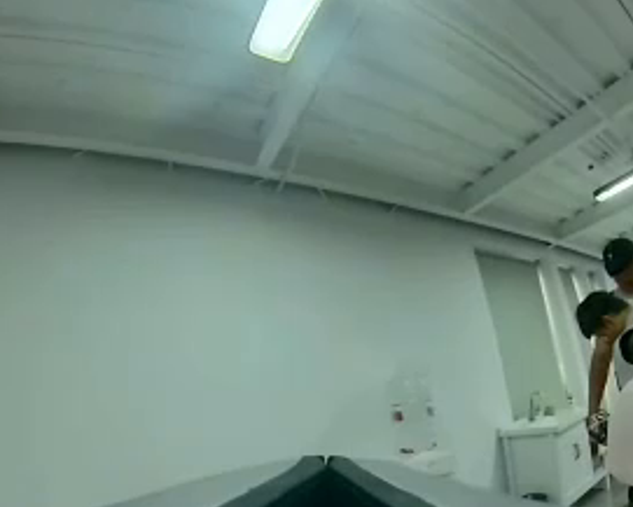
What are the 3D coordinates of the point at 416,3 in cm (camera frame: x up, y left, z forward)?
(124.2, -48.7, 153.6)

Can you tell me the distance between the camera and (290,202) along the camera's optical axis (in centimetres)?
252.8

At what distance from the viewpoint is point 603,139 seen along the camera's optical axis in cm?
248.3

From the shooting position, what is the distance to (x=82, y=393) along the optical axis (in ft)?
4.828

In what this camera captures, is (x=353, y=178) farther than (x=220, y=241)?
Yes

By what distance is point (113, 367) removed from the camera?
1592 millimetres

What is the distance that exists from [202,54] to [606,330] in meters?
2.400

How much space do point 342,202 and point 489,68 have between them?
1.391 meters

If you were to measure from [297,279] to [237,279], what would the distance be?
400 mm

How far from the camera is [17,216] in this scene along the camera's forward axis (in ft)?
5.428

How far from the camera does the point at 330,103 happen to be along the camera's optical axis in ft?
6.998

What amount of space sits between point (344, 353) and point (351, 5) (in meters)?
1.903

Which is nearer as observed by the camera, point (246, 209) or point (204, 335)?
point (204, 335)

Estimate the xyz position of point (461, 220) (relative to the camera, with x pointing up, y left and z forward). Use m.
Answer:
(0.339, -1.442, 3.392)

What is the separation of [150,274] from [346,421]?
4.722 feet

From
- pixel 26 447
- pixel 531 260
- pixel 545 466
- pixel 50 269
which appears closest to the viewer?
pixel 26 447

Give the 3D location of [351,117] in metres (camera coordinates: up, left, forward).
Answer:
(0.893, -0.227, 2.260)

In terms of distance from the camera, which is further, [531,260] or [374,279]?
[531,260]

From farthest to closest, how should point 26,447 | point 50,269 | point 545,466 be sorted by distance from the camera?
1. point 545,466
2. point 50,269
3. point 26,447

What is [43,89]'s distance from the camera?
1.676 meters

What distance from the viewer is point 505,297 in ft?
10.862

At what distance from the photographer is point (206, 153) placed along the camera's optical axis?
215.2cm

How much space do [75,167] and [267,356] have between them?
1.653 metres
